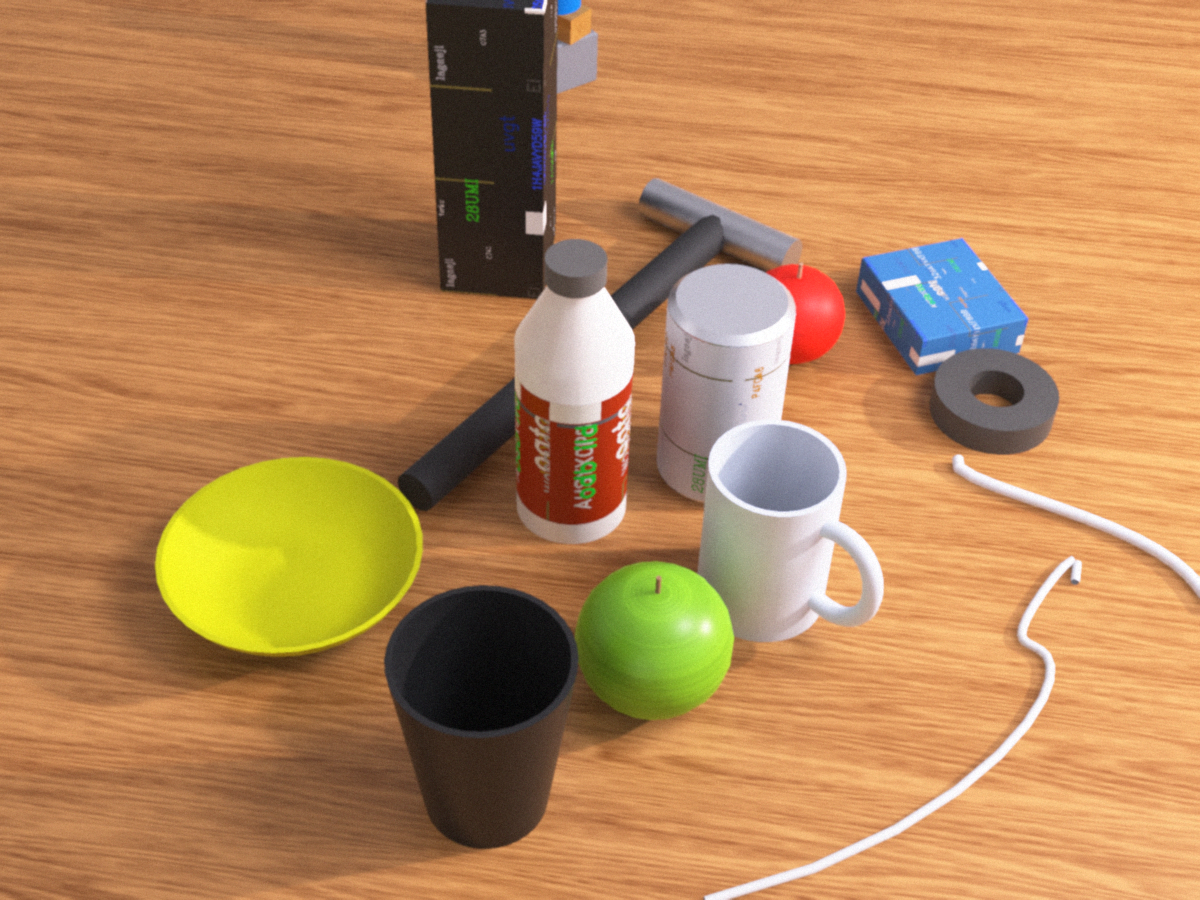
**Question:** How far from the box located at (939, 303) is the bowl located at (289, 556), in centimeters? Roughly is fine.
**Answer:** about 42 centimeters

**Question:** How far from the mug located at (779, 547) is the hammer located at (635, 303), in centimeters? Roughly is fine.
**Answer:** about 26 centimeters

**Question:** How far from the spot at (755, 547) is the spot at (878, 91), in centimeters? Roughly is fine.
**Answer:** about 55 centimeters

**Question:** How far from the spot at (687, 316) is the spot at (955, 310), in centimeters? Roughly is fine.
**Answer:** about 23 centimeters

**Question:** How far from the spot at (1171, 6) is the spot at (1119, 244), in centimeters? Roughly is fine.
**Answer:** about 34 centimeters

**Question:** Is the mug located at (779, 547) in excess of 200 centimeters from the lens? (Y/N)
**Answer:** N

**Question:** Give the depth of the box located at (939, 303) relative to the camera. Give it in centimeters. Roughly is fine.
**Answer:** about 100 centimeters

